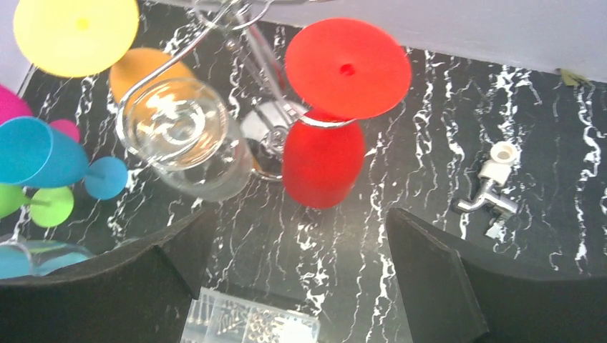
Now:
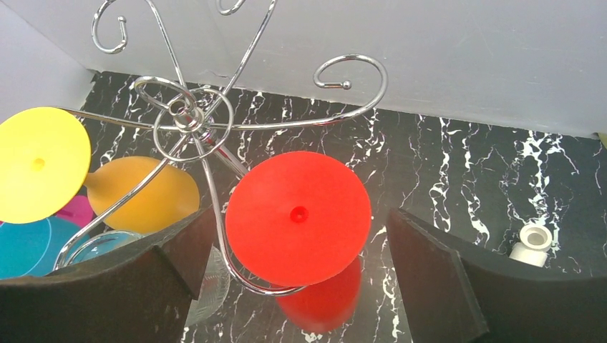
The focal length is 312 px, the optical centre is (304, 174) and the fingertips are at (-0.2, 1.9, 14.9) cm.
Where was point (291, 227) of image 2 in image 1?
[339, 77]
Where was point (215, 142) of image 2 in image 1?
[250, 18]
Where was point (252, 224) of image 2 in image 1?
[307, 71]
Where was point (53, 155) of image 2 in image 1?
[97, 17]
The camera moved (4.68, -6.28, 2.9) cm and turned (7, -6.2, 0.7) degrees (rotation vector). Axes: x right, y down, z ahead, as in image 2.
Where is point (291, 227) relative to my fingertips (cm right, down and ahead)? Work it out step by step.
Match in image 1: (339, 77)
Lens distortion: small
Without the rotation = (339, 77) rotated by (-7, 6.2, -0.7) degrees = (371, 116)
Disparity in y = 116 - 227 = -111 px
Pixels from centre = 116 - 174 = -58 px
Depth = (focal length * move down - pixels from centre * move ahead) / disparity = (312 * (-6.28) - (-58) * 2.9) / (-111) = (-1959.36 - (-168.2)) / (-111) = -1791.16 / (-111) = 16.1 cm
Right of the camera = (x - centre x) * depth / focal length = (291 - 304) * 16.1 / 312 = -0.7 cm
Down from the camera = (y - centre y) * depth / focal length = (227 - 174) * 16.1 / 312 = 2.7 cm
From the fingertips = (right, down, depth) - fingertips = (-0.7, 2.7, 16.1) - (-0.2, 1.9, 14.9) = (-0.5, 0.8, 1.2) cm
Is that point where the fingertips would close? maybe
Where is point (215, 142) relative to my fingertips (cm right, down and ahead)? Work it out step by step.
Match in image 1: (250, 18)
Lens distortion: small
Without the rotation = (250, 18) rotated by (-7, 6.2, -0.7) degrees = (285, 65)
Disparity in y = 65 - 142 = -77 px
Pixels from centre = 65 - 174 = -109 px
Depth = (focal length * move down - pixels from centre * move ahead) / disparity = (312 * (-6.28) - (-109) * 2.9) / (-77) = (-1959.36 - (-316.1)) / (-77) = -1643.26 / (-77) = 21.3 cm
Right of the camera = (x - centre x) * depth / focal length = (215 - 304) * 21.3 / 312 = -6.1 cm
Down from the camera = (y - centre y) * depth / focal length = (142 - 174) * 21.3 / 312 = -2.2 cm
From the fingertips = (right, down, depth) - fingertips = (-6.1, -2.2, 21.3) - (-0.2, 1.9, 14.9) = (-5.9, -4.1, 6.4) cm
Is that point where the fingertips would close? no
